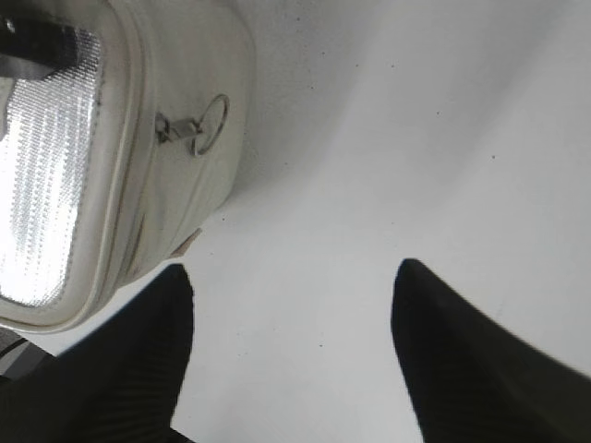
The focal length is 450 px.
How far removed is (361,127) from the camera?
0.26 m

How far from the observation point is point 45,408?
0.06m

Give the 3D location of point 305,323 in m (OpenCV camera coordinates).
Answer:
(0.005, 0.081, 0.310)

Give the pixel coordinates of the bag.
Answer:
[186,55]

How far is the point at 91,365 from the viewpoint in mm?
74

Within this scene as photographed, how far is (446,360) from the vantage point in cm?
8.5

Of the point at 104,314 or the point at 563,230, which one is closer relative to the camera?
the point at 563,230

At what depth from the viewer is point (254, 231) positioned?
30.1 centimetres

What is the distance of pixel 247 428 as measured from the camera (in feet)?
1.14

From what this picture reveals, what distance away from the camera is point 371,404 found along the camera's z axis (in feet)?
1.03

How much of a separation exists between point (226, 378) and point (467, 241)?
0.20 metres

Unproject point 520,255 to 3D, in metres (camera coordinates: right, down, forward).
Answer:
(0.127, 0.029, 0.261)

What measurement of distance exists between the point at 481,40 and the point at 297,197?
0.13 meters

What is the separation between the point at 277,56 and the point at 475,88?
11.1 centimetres

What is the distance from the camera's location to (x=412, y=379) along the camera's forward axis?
0.347 ft

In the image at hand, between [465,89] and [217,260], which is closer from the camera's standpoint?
[465,89]

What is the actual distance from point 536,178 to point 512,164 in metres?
0.01
